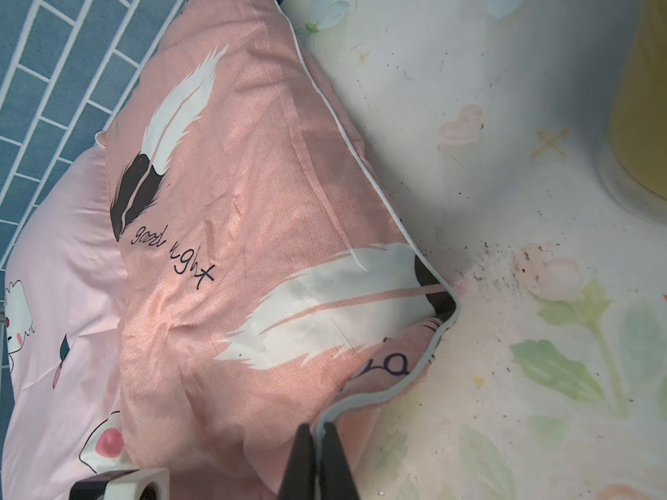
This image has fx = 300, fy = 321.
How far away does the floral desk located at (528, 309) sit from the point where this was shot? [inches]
about 9.1in
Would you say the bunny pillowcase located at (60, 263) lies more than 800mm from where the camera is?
no
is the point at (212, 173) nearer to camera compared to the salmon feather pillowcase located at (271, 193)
no
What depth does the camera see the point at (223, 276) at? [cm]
about 27.1cm
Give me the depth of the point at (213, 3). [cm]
about 36.8cm
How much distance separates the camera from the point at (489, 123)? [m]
about 0.270m
